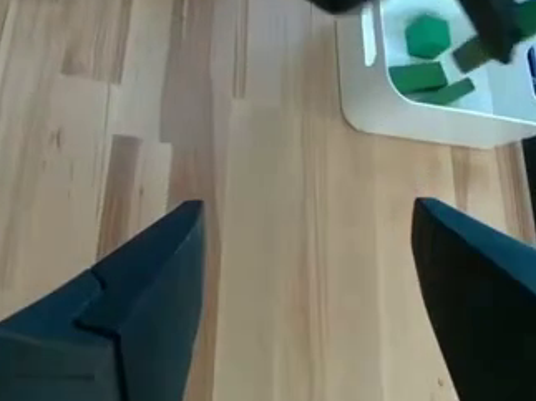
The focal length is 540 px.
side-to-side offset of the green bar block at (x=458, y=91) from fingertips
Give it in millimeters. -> right by 176 mm
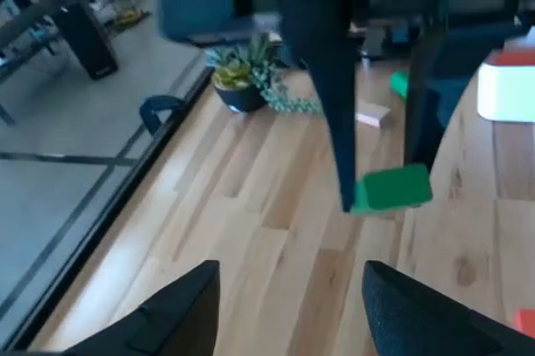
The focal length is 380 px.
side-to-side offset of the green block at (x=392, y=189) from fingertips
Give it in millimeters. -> right by 38 mm
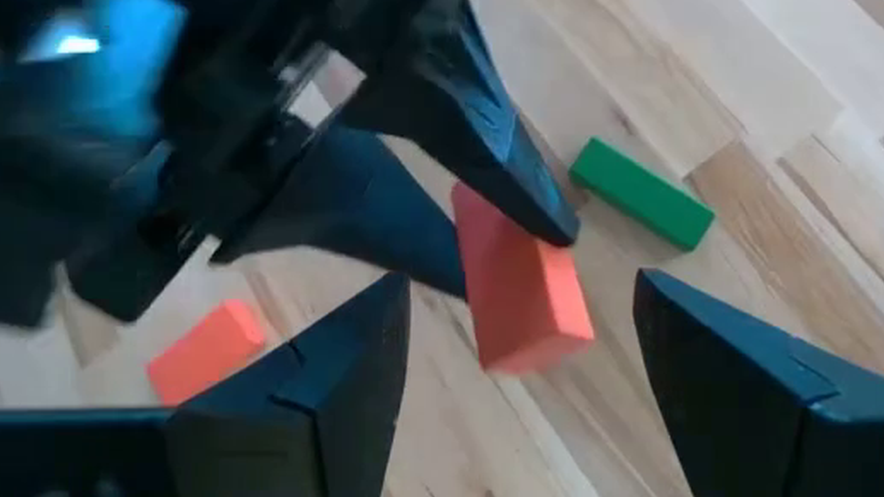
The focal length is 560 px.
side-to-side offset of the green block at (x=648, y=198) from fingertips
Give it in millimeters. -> right by 77 mm
